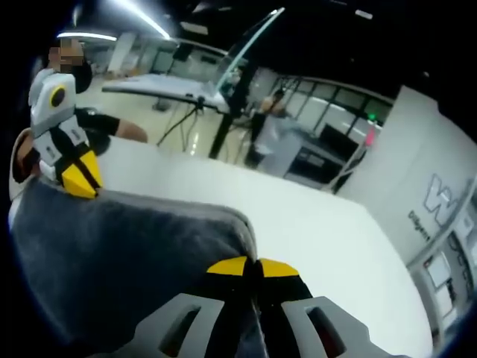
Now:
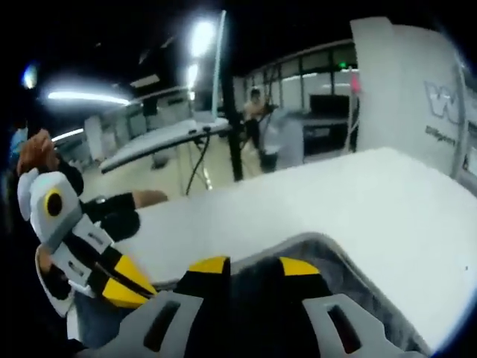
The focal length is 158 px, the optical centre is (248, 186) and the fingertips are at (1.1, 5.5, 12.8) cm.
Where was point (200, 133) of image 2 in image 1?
[195, 100]
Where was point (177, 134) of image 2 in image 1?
[178, 91]
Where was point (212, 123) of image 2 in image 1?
[209, 96]
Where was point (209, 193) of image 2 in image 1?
[179, 154]
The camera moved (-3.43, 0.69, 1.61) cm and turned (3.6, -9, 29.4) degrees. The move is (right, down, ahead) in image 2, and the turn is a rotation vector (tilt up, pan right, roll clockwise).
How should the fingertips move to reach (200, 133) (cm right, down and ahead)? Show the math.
Match in image 1: (195, 100)
Lens distortion: too large to triangulate
Estimated depth ≈ 25.1 cm
Right of the camera ≈ -8.3 cm
Down from the camera ≈ -8.9 cm
From the fingertips = (right, down, depth) - fingertips = (-8.3, -8.9, 25.1) - (1.1, 5.5, 12.8) = (-9.4, -14.4, 12.3) cm
Would the fingertips close on that exact spot? no
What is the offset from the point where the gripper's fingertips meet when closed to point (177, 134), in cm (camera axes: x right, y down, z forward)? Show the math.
Match in image 1: (178, 91)
Lens distortion: too large to triangulate
Estimated depth ≈ 25.7 cm
Right of the camera ≈ -13.1 cm
Down from the camera ≈ -9.4 cm
From the fingertips = (right, down, depth) - fingertips = (-13.1, -9.4, 25.7) - (1.1, 5.5, 12.8) = (-14.2, -14.9, 12.9) cm
Would the fingertips close on that exact spot? no
